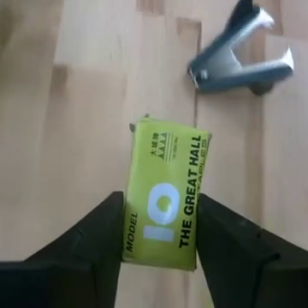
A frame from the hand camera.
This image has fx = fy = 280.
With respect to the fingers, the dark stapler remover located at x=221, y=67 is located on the right.
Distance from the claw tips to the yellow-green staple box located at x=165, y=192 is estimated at 0.7 in.
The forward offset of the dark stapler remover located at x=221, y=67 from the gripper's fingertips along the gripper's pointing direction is 3.3 in.
